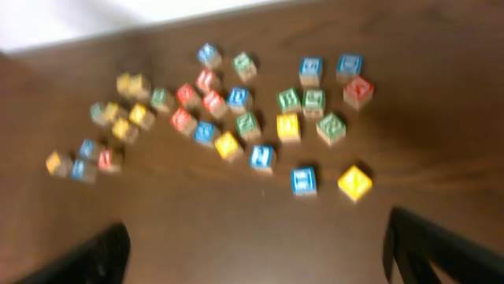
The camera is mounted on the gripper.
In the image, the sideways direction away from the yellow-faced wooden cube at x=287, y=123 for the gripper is left.
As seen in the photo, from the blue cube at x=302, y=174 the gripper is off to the left.
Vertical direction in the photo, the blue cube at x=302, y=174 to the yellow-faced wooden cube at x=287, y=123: up.
